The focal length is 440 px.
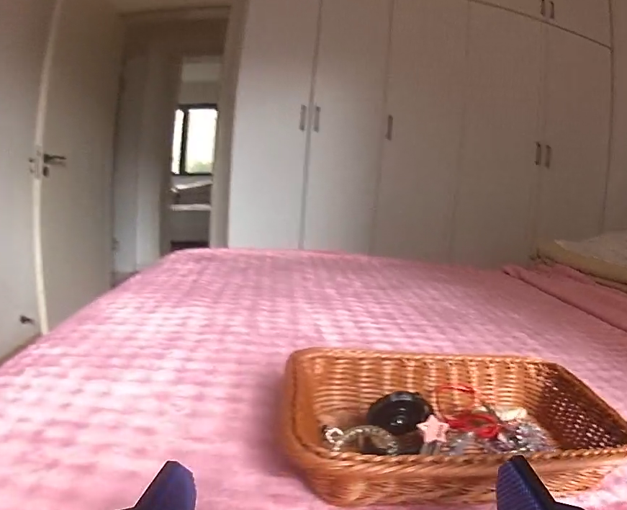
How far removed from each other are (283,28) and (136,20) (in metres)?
1.332

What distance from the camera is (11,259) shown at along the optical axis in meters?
1.746

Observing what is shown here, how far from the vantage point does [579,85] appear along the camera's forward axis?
2.109 metres

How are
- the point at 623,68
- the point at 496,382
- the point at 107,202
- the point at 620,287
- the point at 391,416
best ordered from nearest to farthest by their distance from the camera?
the point at 391,416 < the point at 496,382 < the point at 620,287 < the point at 623,68 < the point at 107,202

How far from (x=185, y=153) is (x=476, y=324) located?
14.097ft

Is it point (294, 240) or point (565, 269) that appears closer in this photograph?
point (565, 269)

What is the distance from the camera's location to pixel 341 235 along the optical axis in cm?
219.0

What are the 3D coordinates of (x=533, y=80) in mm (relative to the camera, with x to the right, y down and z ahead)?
(1158, -1023, 2105)

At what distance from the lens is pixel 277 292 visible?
888 mm

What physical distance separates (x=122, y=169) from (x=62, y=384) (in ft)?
12.147

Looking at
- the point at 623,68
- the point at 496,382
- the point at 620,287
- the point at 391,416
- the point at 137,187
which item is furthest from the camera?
the point at 137,187

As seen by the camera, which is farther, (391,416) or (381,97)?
(381,97)

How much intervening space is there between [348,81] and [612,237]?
1.387 m

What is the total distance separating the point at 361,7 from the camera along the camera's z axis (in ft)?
6.622

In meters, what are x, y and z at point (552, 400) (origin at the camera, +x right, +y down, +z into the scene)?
(0.246, 0.140, 0.389)

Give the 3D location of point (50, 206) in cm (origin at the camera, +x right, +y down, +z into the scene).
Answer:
(-135.7, -31.7, 201.7)

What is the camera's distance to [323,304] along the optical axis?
31.85 inches

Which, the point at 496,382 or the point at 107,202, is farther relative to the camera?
the point at 107,202

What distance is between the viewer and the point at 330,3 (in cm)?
200.9

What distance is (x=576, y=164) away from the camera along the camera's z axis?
2.178 metres

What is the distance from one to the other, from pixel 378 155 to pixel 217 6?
1573mm

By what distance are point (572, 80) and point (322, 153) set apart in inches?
59.40

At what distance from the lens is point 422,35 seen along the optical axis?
2054mm
